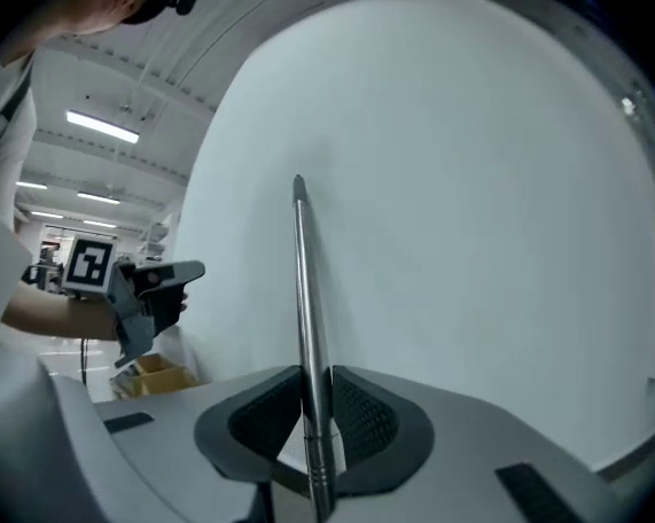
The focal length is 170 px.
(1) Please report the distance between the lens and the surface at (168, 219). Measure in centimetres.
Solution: Around 310 cm.
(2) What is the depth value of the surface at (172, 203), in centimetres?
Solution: Around 314 cm.
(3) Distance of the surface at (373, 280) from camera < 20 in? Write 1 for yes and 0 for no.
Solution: 1
